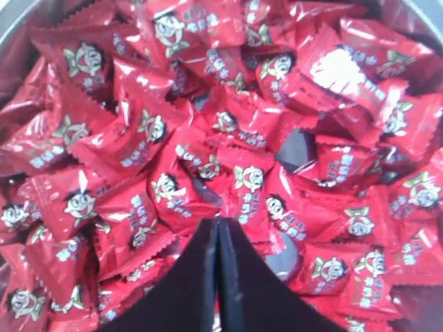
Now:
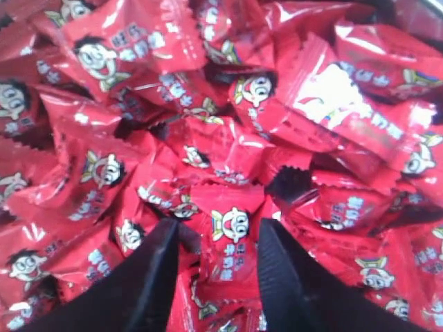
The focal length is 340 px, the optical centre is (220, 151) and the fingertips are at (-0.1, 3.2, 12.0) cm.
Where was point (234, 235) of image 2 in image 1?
[252, 186]
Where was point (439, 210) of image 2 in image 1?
[407, 169]
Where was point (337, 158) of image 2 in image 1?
[337, 117]
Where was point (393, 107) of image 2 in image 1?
[378, 82]
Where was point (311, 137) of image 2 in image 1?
[320, 101]
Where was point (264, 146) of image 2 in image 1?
[281, 111]
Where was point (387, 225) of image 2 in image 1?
[368, 185]
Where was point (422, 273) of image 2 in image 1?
[395, 220]
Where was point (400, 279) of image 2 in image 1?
[378, 226]
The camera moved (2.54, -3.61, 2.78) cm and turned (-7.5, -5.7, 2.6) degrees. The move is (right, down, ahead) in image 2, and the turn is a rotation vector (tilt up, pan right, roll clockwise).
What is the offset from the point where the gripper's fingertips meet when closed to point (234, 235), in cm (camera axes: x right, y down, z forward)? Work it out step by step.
Match in image 1: (252, 186)
Lens distortion: small
Without the rotation = (252, 186) rotated by (7.5, 5.7, -2.6) degrees = (287, 139)
Parallax in y = 139 - 235 = -96 px
Pixels from centre = 139 - 151 = -12 px
Depth = (focal length × move down - pixels from centre × move ahead) / parallax = (340 × (-3.61) - (-12) × 2.78) / (-96) = (-1227.4 - (-33.36)) / (-96) = -1194.04 / (-96) = 12.4 cm
Right of the camera = (x - centre x) × depth / focal length = (234 - 220) × 12.4 / 340 = 0.5 cm
Down from the camera = (y - centre y) × depth / focal length = (235 - 151) × 12.4 / 340 = 3.1 cm
From the fingertips = (right, down, depth) - fingertips = (0.5, 3.1, 12.4) - (-0.1, 3.2, 12.0) = (0.6, -0.1, 0.4) cm
Would the fingertips close on that exact spot? yes
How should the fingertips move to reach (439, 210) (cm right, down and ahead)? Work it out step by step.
Match in image 1: (407, 169)
Lens distortion: small
Without the rotation = (407, 169) rotated by (7.5, 5.7, -2.6) degrees = (454, 114)
Parallax in y = 114 - 210 = -96 px
Pixels from centre = 114 - 151 = -37 px
Depth = (focal length × move down - pixels from centre × move ahead) / parallax = (340 × (-3.61) - (-37) × 2.78) / (-96) = (-1227.4 - (-102.86)) / (-96) = -1124.54 / (-96) = 11.7 cm
Right of the camera = (x - centre x) × depth / focal length = (439 - 220) × 11.7 / 340 = 7.5 cm
Down from the camera = (y - centre y) × depth / focal length = (210 - 151) × 11.7 / 340 = 2.0 cm
From the fingertips = (right, down, depth) - fingertips = (7.5, 2.0, 11.7) - (-0.1, 3.2, 12.0) = (7.6, -1.2, -0.3) cm
Would the fingertips close on that exact spot? no
